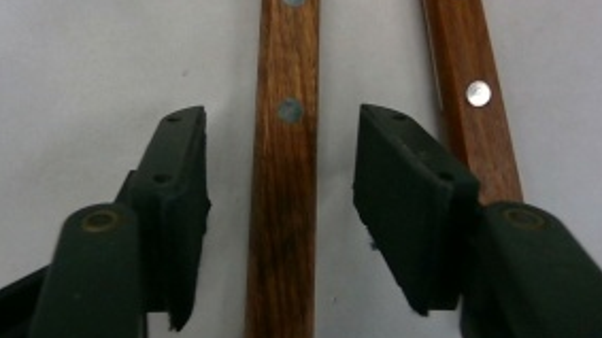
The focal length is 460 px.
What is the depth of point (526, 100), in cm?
12.2
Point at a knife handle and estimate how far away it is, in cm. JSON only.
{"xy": [283, 183], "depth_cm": 10.8}
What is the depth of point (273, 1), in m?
0.11
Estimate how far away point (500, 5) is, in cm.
12.2
